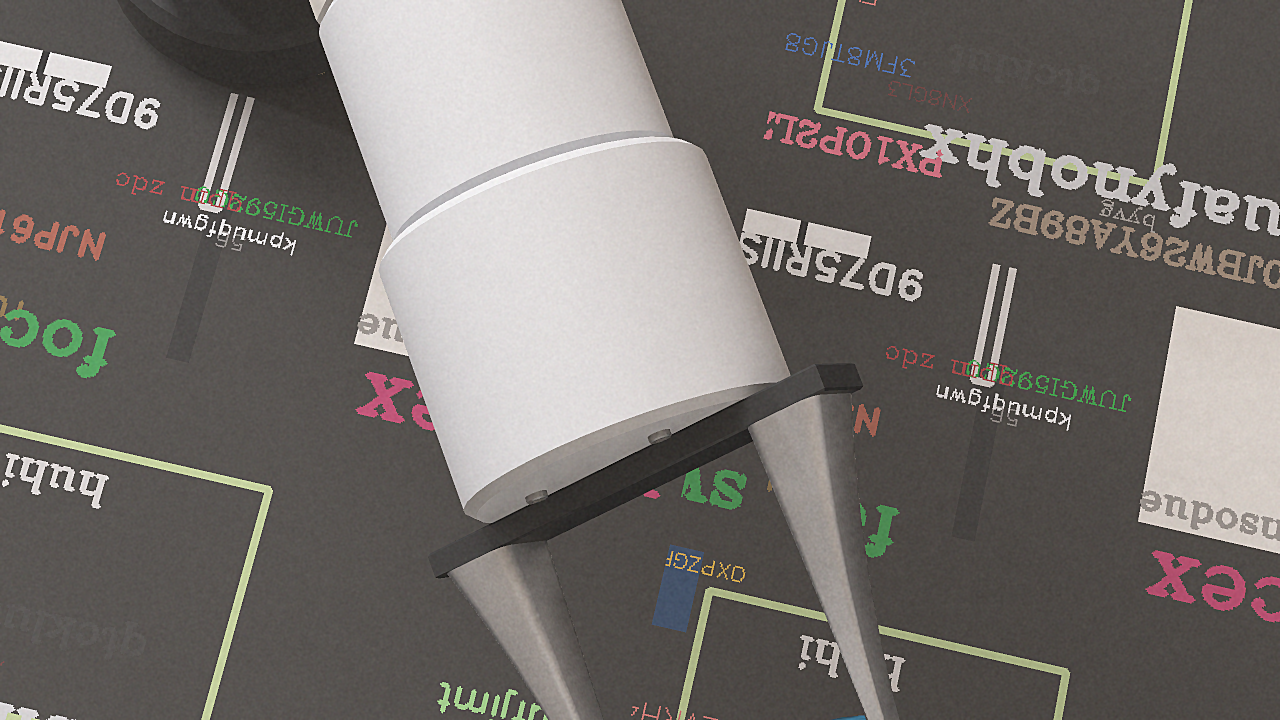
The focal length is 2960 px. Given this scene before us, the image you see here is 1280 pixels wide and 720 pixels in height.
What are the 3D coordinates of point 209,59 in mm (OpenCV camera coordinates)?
(-145, -101, 998)

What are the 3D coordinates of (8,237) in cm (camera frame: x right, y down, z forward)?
(-21.2, -4.1, 99.5)

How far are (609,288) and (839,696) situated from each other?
0.375 meters

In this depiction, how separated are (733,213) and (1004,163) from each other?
0.096m

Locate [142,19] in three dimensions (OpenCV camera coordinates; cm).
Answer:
(-16.8, -11.5, 99.8)

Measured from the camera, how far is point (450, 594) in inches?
37.88

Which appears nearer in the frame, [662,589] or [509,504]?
[509,504]

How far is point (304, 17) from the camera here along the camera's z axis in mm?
987

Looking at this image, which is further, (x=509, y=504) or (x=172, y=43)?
(x=172, y=43)

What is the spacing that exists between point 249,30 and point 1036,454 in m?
0.297

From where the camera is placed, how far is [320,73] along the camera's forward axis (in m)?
1.014

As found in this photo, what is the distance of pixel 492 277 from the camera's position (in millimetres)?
613

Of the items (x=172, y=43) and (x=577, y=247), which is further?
(x=172, y=43)

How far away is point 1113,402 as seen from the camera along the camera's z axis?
39.03 inches

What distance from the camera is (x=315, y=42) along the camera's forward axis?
99.0 cm

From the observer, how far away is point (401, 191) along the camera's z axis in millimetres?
634

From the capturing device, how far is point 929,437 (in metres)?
0.985

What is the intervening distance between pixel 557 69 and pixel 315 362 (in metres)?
0.375

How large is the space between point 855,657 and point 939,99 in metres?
0.448

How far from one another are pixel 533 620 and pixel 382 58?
0.414 feet

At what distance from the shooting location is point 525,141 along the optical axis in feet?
2.037
